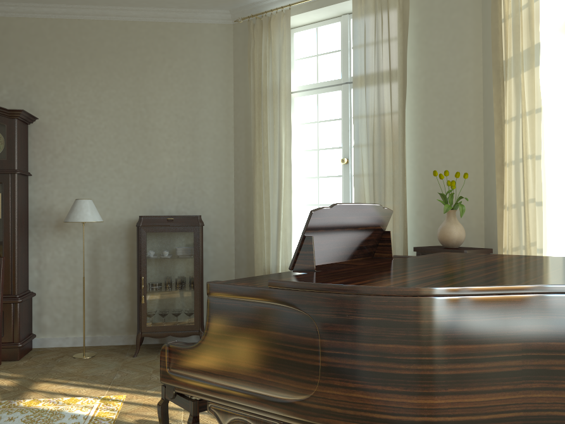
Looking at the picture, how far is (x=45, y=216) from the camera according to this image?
588 centimetres

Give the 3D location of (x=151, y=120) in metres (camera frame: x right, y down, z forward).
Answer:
(-1.42, -0.99, 6.05)

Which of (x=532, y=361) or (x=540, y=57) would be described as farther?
(x=540, y=57)

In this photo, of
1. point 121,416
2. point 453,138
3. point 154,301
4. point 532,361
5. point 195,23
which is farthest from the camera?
point 195,23

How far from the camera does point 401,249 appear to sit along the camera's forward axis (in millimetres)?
4841

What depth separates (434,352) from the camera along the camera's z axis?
1605 mm

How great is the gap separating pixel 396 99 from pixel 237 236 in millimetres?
2325

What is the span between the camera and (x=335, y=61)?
576 centimetres

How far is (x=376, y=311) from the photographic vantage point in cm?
163

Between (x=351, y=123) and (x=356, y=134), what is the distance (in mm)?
602

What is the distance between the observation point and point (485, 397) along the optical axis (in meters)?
1.63

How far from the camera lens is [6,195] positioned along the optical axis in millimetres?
5355

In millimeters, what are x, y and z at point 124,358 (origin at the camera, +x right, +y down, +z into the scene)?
(-1529, 1421, 5417)

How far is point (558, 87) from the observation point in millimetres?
3902

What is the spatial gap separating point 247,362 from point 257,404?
0.44 feet

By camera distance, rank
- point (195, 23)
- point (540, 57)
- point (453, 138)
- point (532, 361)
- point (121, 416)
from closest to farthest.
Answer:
1. point (532, 361)
2. point (540, 57)
3. point (121, 416)
4. point (453, 138)
5. point (195, 23)

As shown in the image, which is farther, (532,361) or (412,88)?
(412,88)

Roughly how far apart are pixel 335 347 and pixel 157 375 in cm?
355

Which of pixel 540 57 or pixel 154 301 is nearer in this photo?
pixel 540 57

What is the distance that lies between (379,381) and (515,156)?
263cm

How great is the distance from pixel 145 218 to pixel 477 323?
14.3 feet

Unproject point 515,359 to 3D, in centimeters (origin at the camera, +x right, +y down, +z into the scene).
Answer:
(67, 43, 165)

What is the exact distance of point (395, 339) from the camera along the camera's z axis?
5.30 feet
